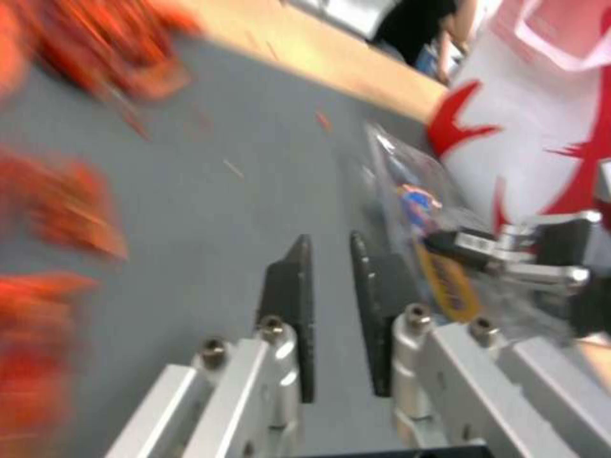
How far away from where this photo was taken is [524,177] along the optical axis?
33.9 centimetres

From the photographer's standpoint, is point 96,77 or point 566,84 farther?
point 566,84

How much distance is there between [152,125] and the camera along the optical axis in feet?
0.754

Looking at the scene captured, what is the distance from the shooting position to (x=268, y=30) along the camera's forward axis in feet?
1.433

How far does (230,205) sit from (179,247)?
0.049 meters

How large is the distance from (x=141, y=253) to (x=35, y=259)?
4.6 cm

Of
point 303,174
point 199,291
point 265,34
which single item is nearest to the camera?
point 199,291

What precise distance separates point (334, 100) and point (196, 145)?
0.735 ft

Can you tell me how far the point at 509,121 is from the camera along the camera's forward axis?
1.178 ft

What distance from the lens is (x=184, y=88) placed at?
272 mm

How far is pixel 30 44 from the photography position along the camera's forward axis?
203 millimetres

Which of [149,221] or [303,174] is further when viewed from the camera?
[303,174]

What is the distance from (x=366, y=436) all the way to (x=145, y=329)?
0.423 feet

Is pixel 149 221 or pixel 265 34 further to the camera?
pixel 265 34

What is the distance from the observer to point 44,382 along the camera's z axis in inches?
4.92

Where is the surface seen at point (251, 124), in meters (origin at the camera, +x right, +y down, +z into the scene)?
(-0.051, -0.077, 0.290)

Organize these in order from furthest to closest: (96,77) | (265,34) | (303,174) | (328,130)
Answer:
1. (265,34)
2. (328,130)
3. (303,174)
4. (96,77)

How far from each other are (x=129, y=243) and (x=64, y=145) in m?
0.067

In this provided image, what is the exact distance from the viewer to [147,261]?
17.2 cm

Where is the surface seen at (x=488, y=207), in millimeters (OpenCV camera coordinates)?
(222, -23, 376)

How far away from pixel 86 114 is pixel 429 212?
0.931 feet

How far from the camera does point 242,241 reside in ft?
0.694

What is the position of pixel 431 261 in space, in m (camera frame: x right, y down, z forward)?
(0.106, 0.018, 0.263)
